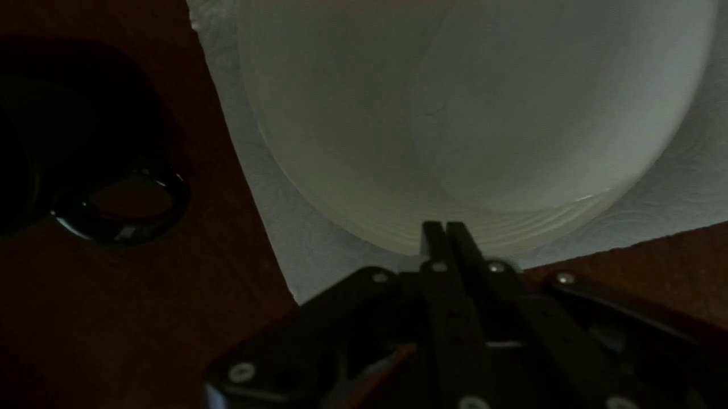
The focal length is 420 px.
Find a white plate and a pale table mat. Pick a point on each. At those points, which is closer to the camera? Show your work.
White plate: at (352, 131), depth ≈ 23.3 cm
Pale table mat: at (325, 244), depth ≈ 26.8 cm
Depths: 23.3 < 26.8
Answer: white plate
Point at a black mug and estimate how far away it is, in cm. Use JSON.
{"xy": [63, 136], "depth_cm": 17.8}
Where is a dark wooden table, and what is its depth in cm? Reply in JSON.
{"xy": [227, 284], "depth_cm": 28.3}
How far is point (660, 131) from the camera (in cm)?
20.8
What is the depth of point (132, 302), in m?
0.293
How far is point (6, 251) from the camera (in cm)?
28.5
